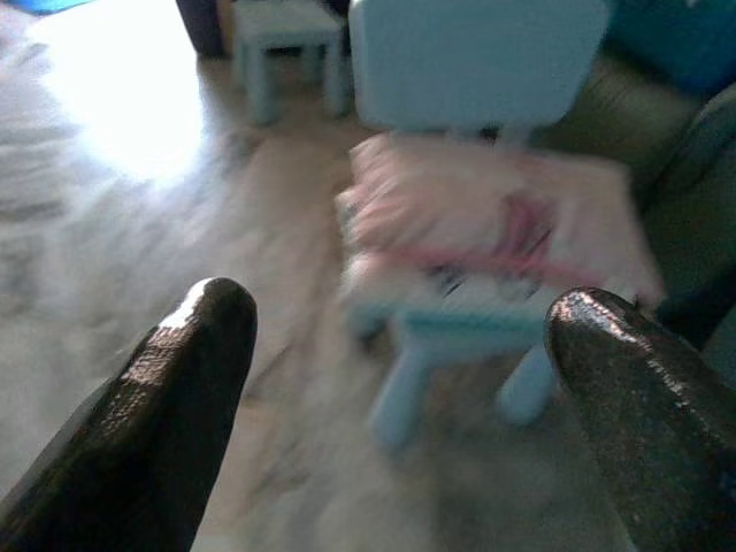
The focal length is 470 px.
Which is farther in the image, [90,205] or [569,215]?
[90,205]

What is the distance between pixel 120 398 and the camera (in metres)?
0.06

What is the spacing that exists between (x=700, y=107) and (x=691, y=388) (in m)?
0.97

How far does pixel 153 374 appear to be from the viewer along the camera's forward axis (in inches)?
2.60

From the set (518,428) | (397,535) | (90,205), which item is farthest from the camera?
(90,205)

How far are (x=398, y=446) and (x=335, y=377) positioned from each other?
0.579 ft

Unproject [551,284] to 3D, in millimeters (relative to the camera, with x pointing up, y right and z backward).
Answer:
(-12, 228, -602)

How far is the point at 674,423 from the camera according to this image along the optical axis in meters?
0.07

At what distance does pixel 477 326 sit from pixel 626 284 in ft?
0.63

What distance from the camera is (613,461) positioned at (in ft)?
0.26

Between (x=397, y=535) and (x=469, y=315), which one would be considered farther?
(x=397, y=535)

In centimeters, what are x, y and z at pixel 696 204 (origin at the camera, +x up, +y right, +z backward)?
(13.2, 59.4, -86.0)

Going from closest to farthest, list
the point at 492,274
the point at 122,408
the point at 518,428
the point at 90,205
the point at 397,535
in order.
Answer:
1. the point at 122,408
2. the point at 492,274
3. the point at 397,535
4. the point at 518,428
5. the point at 90,205

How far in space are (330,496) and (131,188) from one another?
0.95 m

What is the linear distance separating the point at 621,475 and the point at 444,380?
87.4cm

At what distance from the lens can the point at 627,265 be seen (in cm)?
59.6

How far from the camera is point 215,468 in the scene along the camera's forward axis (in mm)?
82

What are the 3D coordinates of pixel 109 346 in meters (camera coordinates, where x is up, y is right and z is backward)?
(-0.138, -0.513, -0.901)

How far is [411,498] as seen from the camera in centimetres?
79.1

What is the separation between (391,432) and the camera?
2.649ft

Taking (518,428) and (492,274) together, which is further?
(518,428)

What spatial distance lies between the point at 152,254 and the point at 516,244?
854 mm

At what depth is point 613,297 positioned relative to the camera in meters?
0.09
